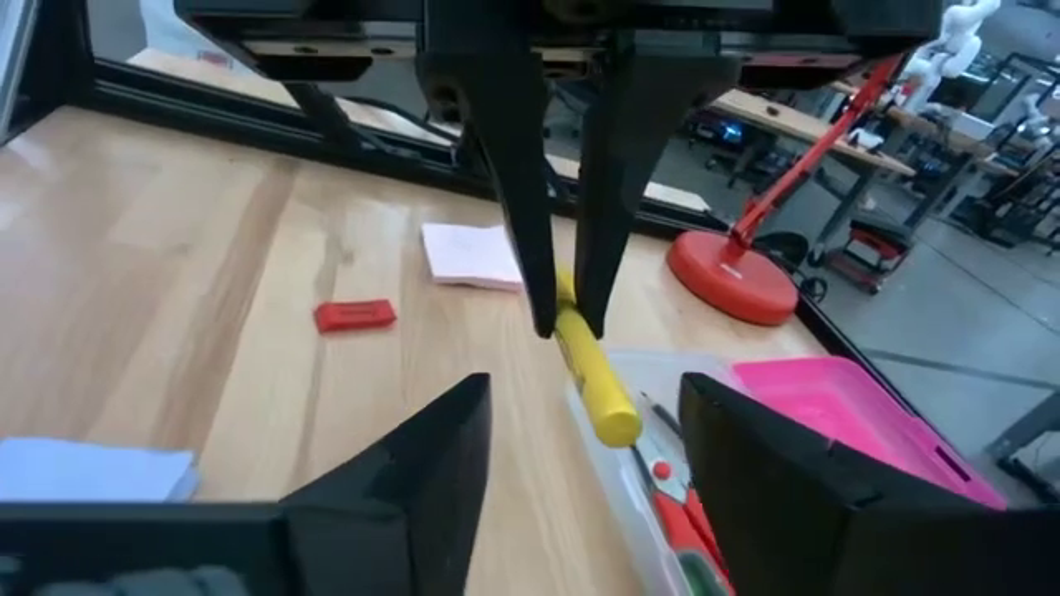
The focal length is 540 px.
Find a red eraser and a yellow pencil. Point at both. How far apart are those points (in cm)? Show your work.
Red eraser: at (340, 315), depth ≈ 34.3 cm
Yellow pencil: at (605, 398), depth ≈ 10.8 cm
Difference in the image plane ≈ 13.8 cm
Depth difference = 34.3 - 10.8 = 23.5 cm
Distance = sqrt(difference in the image plane^2 + depth difference^2) = sqrt(13.8^2 + 23.5^2) = 27.3 cm
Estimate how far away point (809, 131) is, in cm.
252.5
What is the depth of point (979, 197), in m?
4.751
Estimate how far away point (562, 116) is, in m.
3.548
